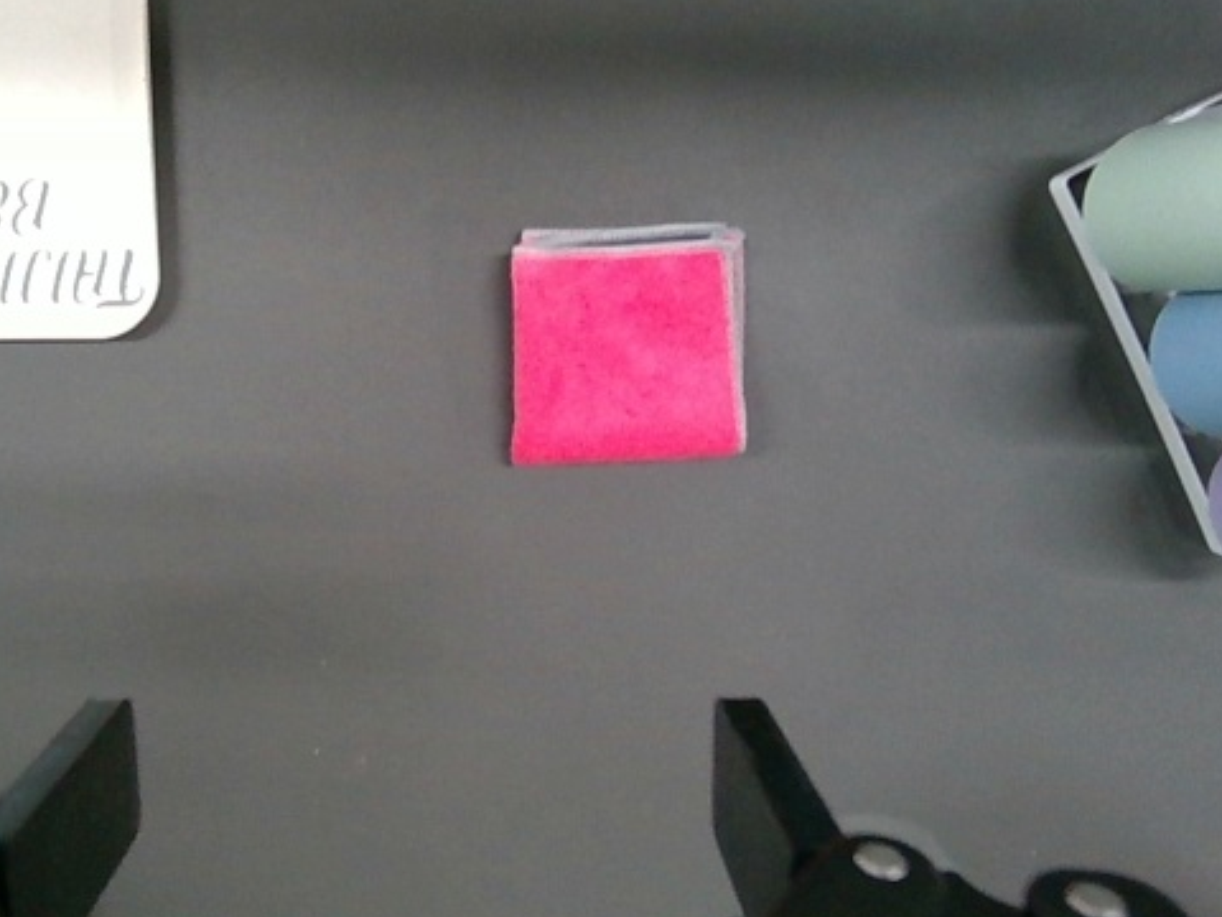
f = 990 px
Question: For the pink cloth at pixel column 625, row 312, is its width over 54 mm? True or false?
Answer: True

